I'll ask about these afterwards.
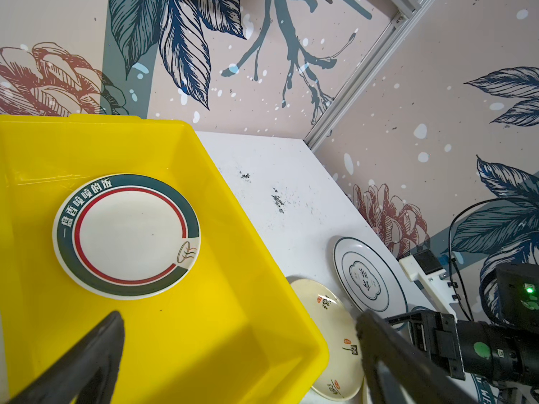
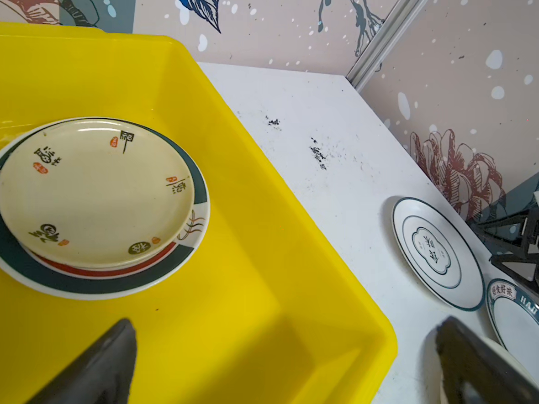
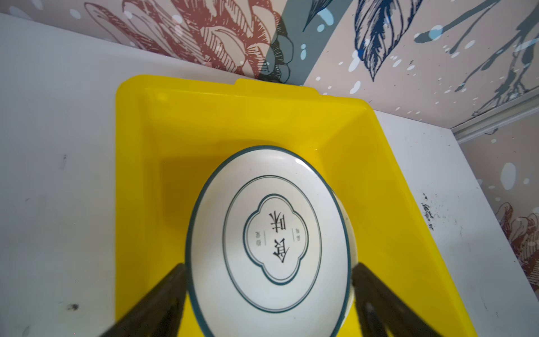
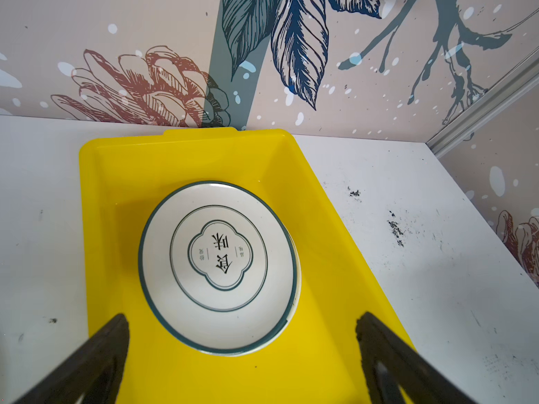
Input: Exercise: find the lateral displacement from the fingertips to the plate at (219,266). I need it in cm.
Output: The side-to-side move that centers the gripper on the plate at (219,266) is 2.3 centimetres left.
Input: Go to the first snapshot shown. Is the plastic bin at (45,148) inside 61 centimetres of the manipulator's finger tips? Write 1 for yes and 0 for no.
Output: 1
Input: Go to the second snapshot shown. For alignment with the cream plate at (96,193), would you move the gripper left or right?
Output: The cream plate at (96,193) is positioned to the gripper's left.
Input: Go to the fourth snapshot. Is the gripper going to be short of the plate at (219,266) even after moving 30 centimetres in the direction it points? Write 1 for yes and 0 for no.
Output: 0
